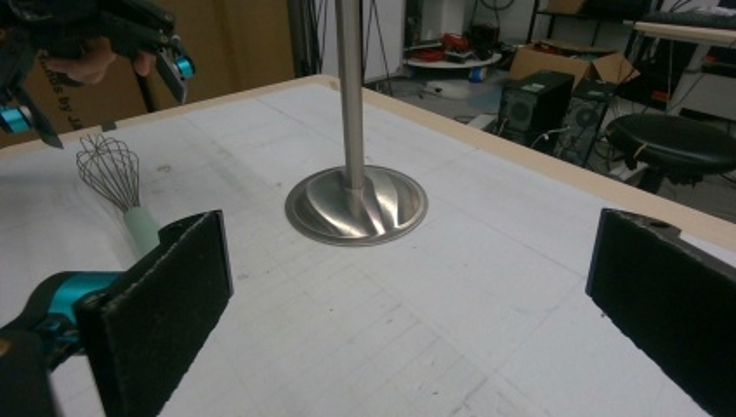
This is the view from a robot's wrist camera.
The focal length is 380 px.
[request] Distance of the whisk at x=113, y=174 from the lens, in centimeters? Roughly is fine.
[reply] Close to 46 cm.
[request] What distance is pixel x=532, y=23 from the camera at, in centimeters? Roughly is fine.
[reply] Approximately 301 cm.
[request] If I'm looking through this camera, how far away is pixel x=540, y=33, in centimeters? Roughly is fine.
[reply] Its depth is about 312 cm.
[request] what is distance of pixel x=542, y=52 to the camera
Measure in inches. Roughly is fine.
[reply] Somewhere near 100 in.
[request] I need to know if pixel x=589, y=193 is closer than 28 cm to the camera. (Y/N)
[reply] N
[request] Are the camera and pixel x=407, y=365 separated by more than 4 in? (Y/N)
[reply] Y
